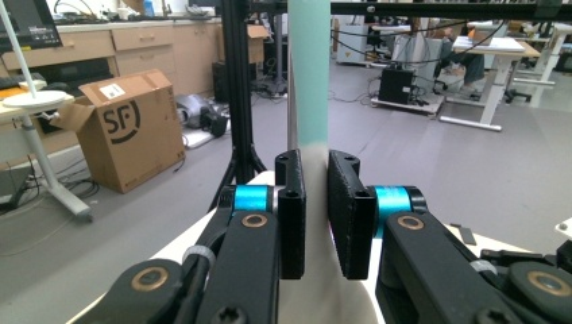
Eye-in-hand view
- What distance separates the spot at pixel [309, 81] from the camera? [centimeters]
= 10
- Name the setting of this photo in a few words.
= An indoor lab or workshop
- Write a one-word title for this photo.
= Gripper
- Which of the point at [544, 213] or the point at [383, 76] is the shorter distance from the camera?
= point at [544, 213]
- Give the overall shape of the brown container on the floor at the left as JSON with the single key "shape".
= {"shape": "box"}
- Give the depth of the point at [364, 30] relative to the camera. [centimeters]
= 508
